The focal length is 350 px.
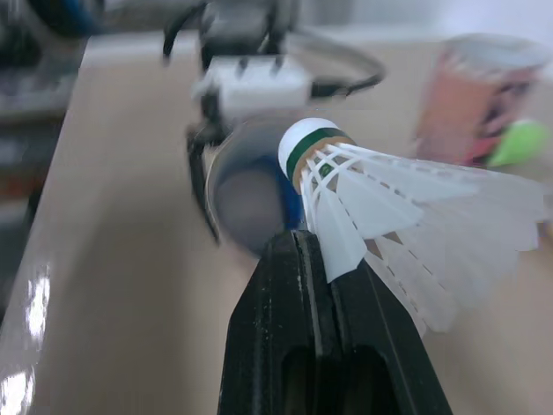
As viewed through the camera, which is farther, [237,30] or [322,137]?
[237,30]

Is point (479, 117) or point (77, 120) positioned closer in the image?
point (479, 117)

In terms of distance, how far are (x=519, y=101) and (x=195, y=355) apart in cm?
28.7

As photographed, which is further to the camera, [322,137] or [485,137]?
[485,137]

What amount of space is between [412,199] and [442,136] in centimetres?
21.2

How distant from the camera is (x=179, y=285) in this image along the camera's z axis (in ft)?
0.840

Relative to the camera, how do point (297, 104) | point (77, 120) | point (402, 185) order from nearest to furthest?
point (402, 185) → point (297, 104) → point (77, 120)

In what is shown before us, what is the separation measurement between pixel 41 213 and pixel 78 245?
6.4 centimetres

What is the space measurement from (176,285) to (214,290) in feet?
0.094

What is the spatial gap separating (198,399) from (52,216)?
0.219m

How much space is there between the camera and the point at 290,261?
0.226 ft

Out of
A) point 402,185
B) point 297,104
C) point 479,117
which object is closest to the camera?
point 402,185

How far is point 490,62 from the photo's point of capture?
0.749 feet

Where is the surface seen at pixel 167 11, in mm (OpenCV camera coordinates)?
(-79, -141, 249)

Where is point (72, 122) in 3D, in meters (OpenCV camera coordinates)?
(-0.255, -0.106, 0.431)

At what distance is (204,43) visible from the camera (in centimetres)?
24.0

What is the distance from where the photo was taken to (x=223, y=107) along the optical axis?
0.185 metres

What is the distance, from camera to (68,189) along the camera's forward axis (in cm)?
33.8

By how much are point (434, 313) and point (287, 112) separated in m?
0.131

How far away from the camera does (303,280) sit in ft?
0.214

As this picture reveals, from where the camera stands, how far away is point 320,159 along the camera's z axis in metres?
0.105

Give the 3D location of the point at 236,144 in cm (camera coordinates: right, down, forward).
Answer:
(-1.9, -3.0, 16.5)

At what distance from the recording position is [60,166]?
0.369 metres
